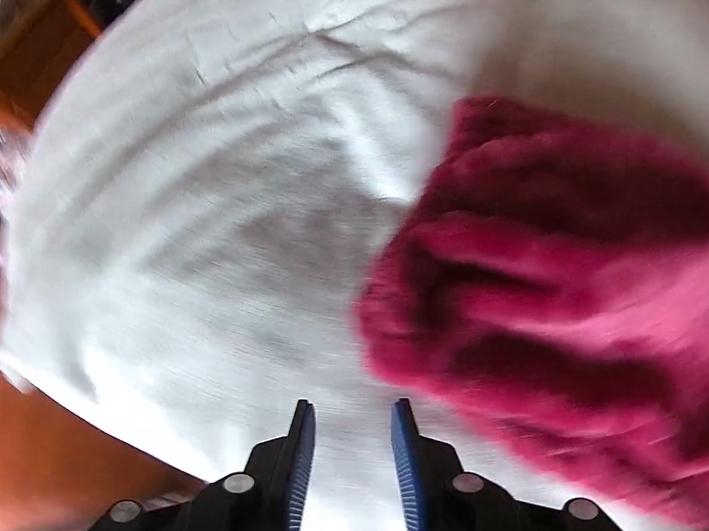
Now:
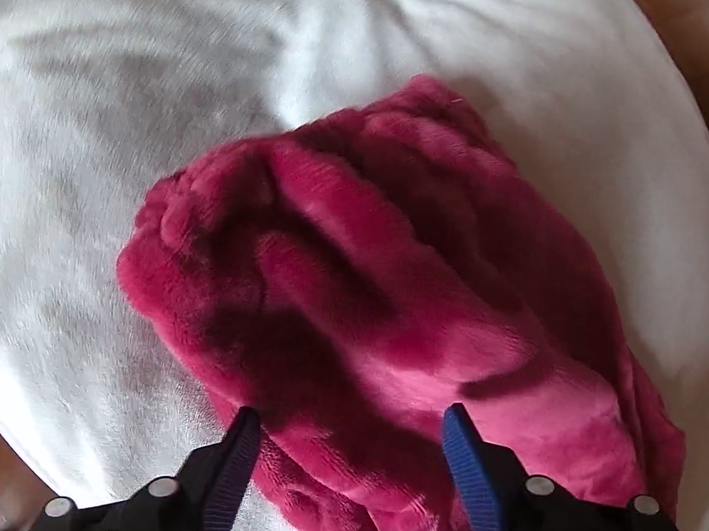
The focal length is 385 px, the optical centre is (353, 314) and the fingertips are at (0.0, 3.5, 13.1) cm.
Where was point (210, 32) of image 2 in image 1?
[288, 170]
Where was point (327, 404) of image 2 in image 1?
[550, 376]
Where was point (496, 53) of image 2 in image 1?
[483, 29]
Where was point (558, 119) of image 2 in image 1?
[562, 43]
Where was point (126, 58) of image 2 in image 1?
[245, 229]
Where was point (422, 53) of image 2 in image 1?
[437, 75]
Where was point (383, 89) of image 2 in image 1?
[436, 124]
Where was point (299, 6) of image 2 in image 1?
[328, 106]
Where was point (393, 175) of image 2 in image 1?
[498, 198]
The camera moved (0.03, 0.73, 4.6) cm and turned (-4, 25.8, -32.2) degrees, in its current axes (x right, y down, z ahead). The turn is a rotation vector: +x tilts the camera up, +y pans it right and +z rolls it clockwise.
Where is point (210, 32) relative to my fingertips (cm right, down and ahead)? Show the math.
Same point in image 1: (288, 170)
Lens distortion: too large to triangulate
Depth ~ 15.9 cm
Right of the camera ~ -7.9 cm
Down from the camera ~ -15.5 cm
Offset = (right, down, depth) - fingertips = (-7.9, -15.5, 15.9) - (0.0, 3.5, 13.1) = (-7.9, -19.0, 2.8) cm
Between the fingers? no
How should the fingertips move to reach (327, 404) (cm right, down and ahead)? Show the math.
Same point in image 1: (550, 376)
Lens distortion: too large to triangulate
Depth ~ 13.4 cm
Right of the camera = (x - centre x) * depth / focal length = (327 - 353) * 13.4 / 385 = -0.9 cm
Down from the camera = (y - centre y) * depth / focal length = (404 - 314) * 13.4 / 385 = 3.1 cm
Offset = (right, down, depth) - fingertips = (-0.9, 3.1, 13.4) - (0.0, 3.5, 13.1) = (-0.9, -0.4, 0.3) cm
Between the fingers? yes
